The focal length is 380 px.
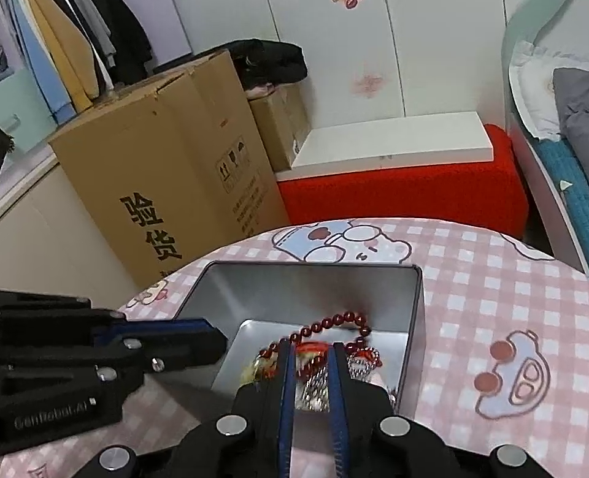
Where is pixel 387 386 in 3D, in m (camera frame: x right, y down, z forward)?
(0.057, 0.090, 0.215)

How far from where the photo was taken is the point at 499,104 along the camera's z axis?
1.151 meters

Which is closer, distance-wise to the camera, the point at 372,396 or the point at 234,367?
the point at 372,396

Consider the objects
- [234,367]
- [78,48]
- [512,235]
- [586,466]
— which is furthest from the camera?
[512,235]

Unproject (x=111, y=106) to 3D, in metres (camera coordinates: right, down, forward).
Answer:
(-0.428, -0.314, 0.778)

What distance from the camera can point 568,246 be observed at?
25.87 inches

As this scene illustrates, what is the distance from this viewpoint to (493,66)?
107.1 centimetres

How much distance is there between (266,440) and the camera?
0.076 meters

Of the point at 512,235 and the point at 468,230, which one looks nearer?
the point at 468,230

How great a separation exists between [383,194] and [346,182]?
114 mm

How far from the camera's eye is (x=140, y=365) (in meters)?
0.128

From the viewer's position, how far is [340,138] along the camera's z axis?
127.7 cm

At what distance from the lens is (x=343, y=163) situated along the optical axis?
114.0 cm

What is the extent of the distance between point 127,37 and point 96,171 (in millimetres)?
607

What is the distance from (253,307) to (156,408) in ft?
0.352

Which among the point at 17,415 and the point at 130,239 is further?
the point at 130,239

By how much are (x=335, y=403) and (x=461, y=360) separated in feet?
0.517

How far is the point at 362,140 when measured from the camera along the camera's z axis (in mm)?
1208

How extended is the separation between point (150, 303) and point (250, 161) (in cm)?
69.9

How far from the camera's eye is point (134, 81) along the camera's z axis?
1180 millimetres

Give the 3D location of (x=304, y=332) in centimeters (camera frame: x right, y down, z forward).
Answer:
(0.7, 6.5, 25.9)

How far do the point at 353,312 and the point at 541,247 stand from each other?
1.138 m

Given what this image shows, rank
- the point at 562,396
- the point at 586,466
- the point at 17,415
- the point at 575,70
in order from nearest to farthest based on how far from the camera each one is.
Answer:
the point at 17,415 → the point at 586,466 → the point at 562,396 → the point at 575,70
